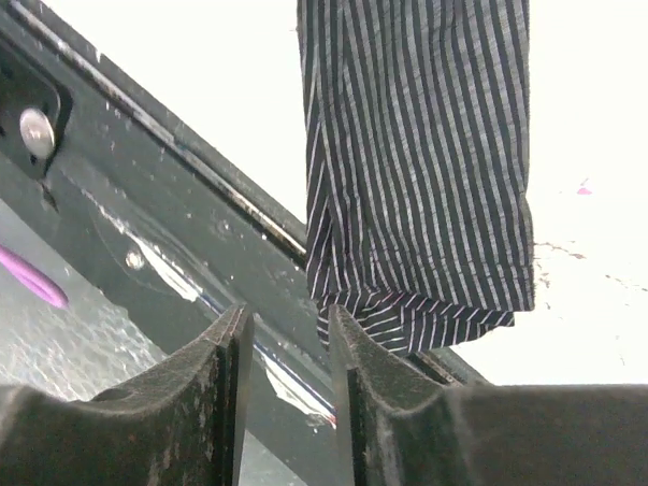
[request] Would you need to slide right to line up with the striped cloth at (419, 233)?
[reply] yes
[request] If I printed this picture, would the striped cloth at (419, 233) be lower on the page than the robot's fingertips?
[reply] No.
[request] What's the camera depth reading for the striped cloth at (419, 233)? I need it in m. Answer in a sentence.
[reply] The scene depth at the striped cloth at (419, 233) is 0.195 m.
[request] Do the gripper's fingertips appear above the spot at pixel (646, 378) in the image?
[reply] Yes.
